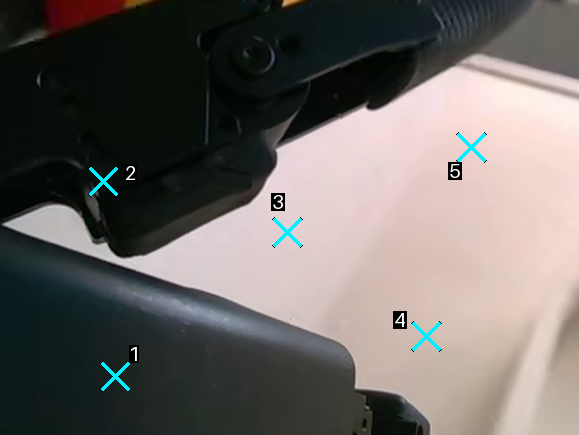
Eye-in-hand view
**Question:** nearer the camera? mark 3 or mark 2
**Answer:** mark 2

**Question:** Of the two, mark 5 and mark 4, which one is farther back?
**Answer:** mark 5

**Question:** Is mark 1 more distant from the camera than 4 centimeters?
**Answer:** yep

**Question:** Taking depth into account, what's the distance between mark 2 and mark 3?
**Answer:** 44.5 centimeters

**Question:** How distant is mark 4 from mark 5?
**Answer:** 33.5 centimeters

